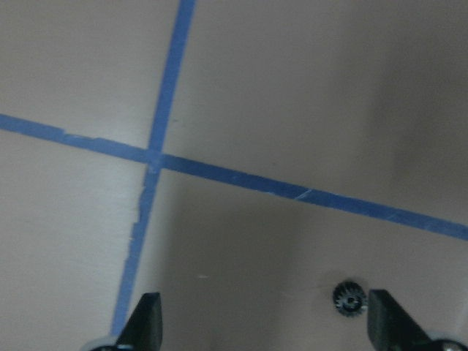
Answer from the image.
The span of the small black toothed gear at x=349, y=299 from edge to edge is 2.2 cm.
